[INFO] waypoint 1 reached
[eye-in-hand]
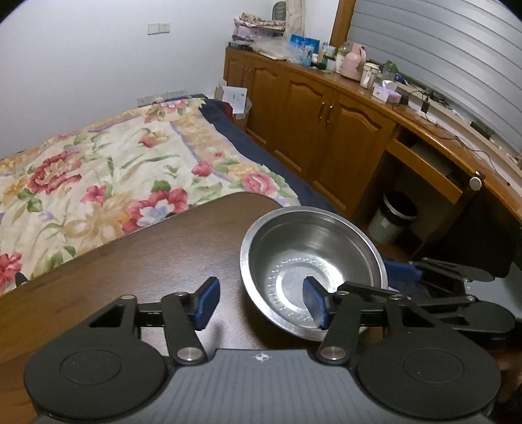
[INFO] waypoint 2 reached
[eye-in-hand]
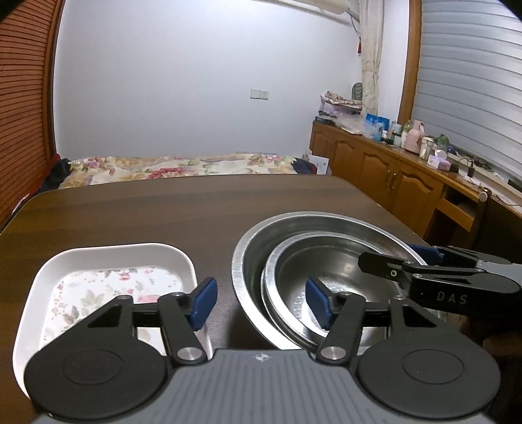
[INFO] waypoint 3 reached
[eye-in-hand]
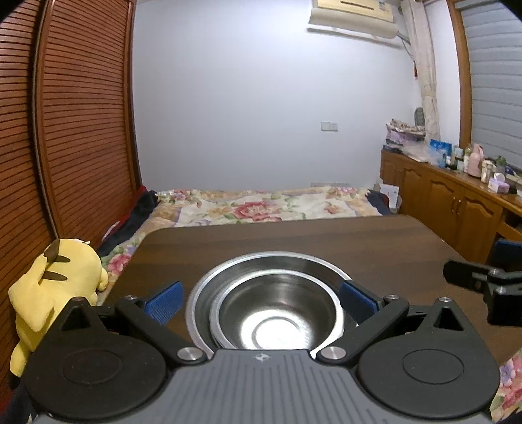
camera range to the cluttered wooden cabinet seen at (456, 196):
121.1cm
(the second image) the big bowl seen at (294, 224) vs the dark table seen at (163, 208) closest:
The big bowl
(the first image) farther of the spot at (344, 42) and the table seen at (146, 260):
The spot at (344, 42)
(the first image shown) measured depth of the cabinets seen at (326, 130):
122.0cm
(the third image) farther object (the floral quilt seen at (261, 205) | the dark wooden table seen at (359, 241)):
The floral quilt
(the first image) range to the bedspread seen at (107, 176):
68.8cm
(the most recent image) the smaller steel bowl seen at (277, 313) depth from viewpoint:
27.0cm
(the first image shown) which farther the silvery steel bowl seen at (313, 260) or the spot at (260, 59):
The spot at (260, 59)
